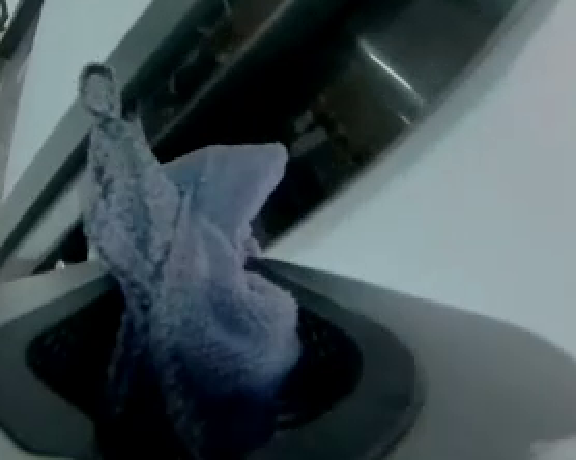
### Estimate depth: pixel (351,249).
Approximately 6.4 inches.

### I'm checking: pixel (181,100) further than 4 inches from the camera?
Yes.

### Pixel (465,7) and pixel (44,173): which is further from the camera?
Pixel (44,173).

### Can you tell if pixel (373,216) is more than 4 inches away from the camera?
Yes.

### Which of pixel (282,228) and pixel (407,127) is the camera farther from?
Pixel (282,228).

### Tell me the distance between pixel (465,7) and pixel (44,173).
Approximately 12.5 inches.

